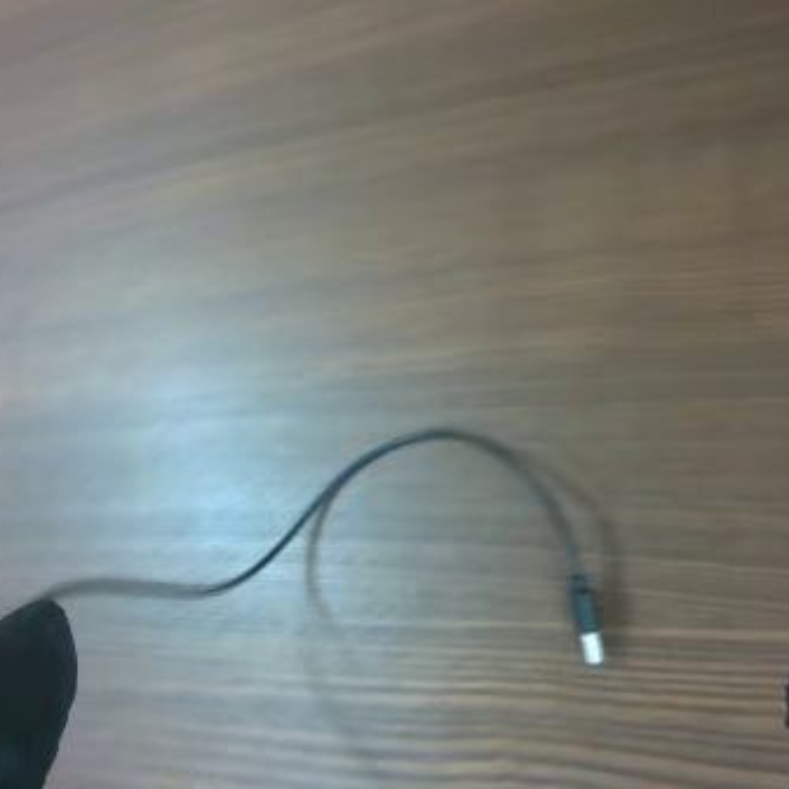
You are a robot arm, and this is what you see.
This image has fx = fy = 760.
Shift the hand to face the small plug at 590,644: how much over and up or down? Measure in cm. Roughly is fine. right 6 and down 16
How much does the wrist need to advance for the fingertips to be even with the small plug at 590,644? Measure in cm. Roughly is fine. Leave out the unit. 17
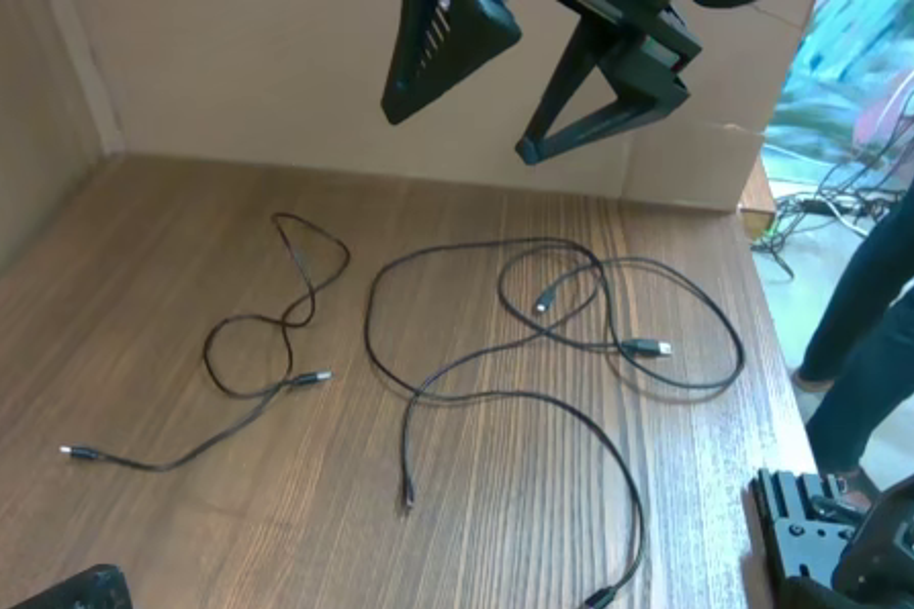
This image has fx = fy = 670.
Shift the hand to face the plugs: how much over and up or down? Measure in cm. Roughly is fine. right 9 and down 28
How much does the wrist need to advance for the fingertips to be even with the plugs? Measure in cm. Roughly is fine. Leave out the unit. 27
